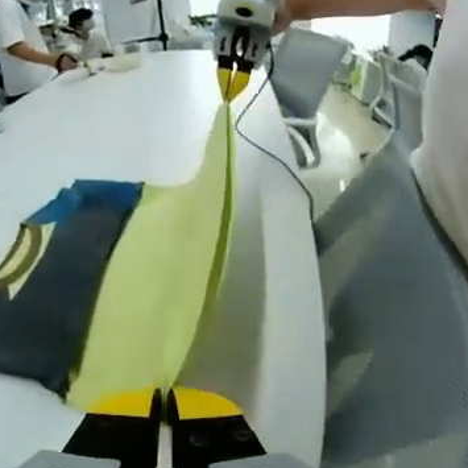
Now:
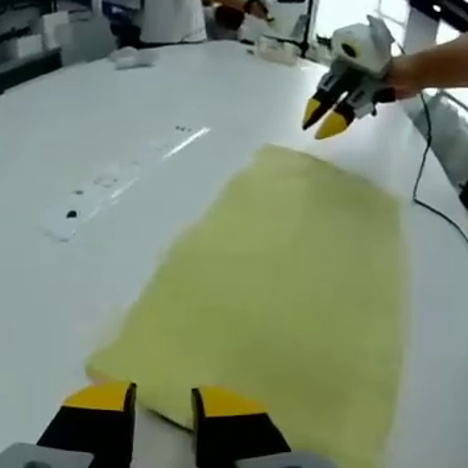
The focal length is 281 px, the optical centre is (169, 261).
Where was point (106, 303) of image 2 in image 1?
out of view
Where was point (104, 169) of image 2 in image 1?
out of view
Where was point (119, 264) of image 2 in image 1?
out of view
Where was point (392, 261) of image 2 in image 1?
[131, 235]
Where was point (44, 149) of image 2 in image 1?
out of view
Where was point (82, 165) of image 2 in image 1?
out of view
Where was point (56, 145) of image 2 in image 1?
out of view
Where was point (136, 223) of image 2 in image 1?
out of view
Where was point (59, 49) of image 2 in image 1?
out of view
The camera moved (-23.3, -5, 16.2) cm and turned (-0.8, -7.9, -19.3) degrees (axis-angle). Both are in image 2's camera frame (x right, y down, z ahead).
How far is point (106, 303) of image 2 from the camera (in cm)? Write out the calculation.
In image 1: out of view, so can't triangulate
Depth ≈ 20.4 cm
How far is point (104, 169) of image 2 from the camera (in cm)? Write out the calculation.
In image 1: out of view, so can't triangulate
Depth ≈ 31.3 cm
